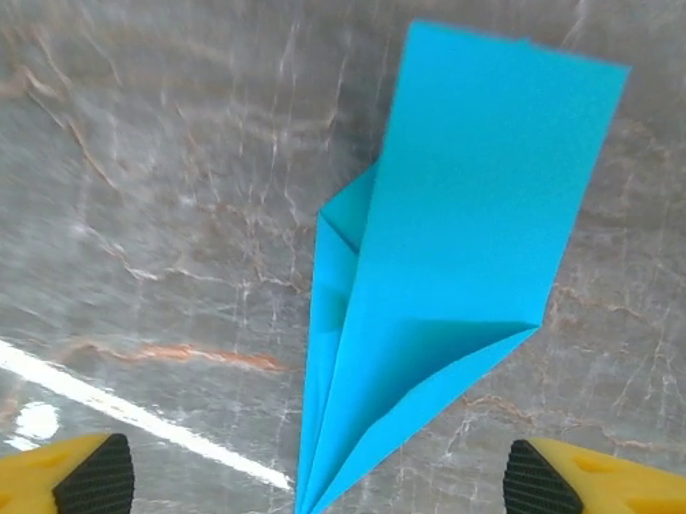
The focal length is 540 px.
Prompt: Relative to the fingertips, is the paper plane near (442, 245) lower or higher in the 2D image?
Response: Higher

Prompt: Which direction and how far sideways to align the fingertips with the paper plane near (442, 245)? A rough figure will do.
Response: 4 cm right

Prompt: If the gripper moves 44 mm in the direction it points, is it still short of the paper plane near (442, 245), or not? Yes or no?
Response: Yes

